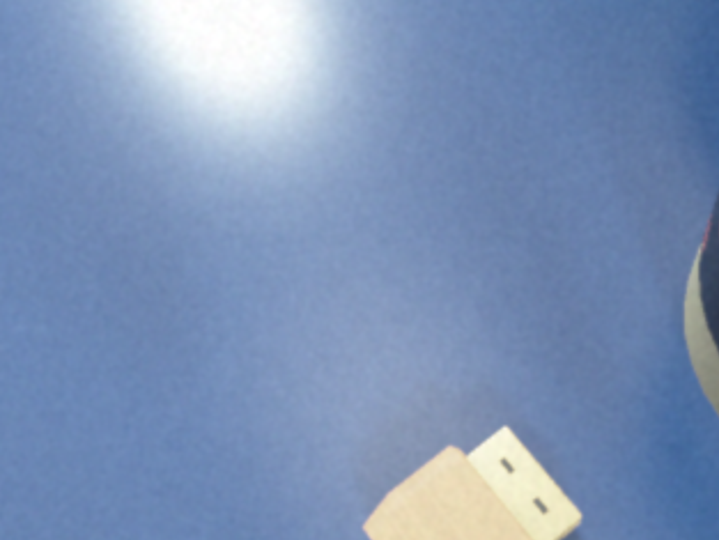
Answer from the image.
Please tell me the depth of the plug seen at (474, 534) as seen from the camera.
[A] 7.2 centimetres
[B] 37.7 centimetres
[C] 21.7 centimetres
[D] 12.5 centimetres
[D] 12.5 centimetres
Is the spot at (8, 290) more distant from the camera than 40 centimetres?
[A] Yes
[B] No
[B] No
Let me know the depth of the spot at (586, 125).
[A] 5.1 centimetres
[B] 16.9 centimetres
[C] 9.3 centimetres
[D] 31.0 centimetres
[B] 16.9 centimetres
